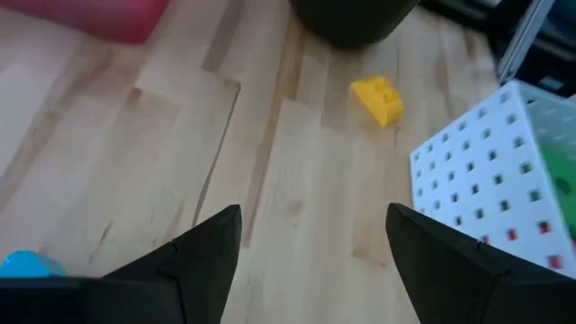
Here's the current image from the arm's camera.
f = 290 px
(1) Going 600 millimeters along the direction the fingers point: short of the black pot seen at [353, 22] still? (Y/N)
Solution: N
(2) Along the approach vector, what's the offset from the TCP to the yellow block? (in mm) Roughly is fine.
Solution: 234 millimeters or so.
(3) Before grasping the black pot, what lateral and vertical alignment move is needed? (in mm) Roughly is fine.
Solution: Needs 57 millimeters right and 93 millimeters up to point at the black pot.
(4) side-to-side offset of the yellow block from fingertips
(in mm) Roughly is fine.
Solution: Something like 80 millimeters right.
